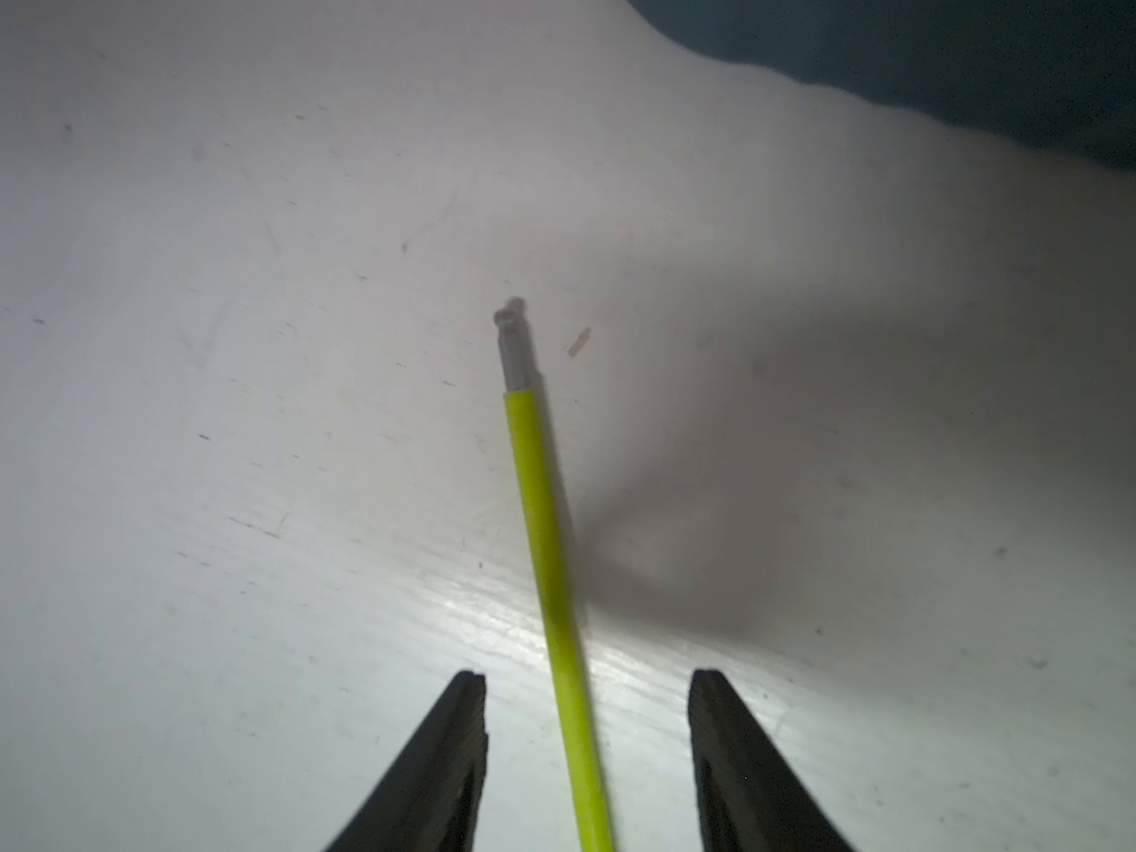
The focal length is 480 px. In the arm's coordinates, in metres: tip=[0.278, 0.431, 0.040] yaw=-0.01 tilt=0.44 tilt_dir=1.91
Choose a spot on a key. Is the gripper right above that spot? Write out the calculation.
Key: at (544, 531)
Going straight down, the gripper lands at: (603, 627)
Error right in the image ≈ -0.014 m
Error up in the image ≈ 0.024 m
Image right, in the arm's axes = (cos(yaw), sin(yaw)) = (cos(-0.01), sin(-0.01)) = (1.000, -0.010)
Image up, in the arm's axes = (-sin(yaw), cos(yaw)) = (0.010, 1.000)
Move = error right * image right + error up * image up = -0.014 * (1.000, -0.010) + 0.024 * (0.010, 1.000) = (-0.014, 0.024) m
Target = tip + move = (0.278, 0.431) + (-0.014, 0.024) = (0.264, 0.455) m
Distance to move = sqrt((-0.014)^2 + 0.024^2) = 0.028 m
Lined up (within 0.02 m)? 0.028 >= 0.02, so no
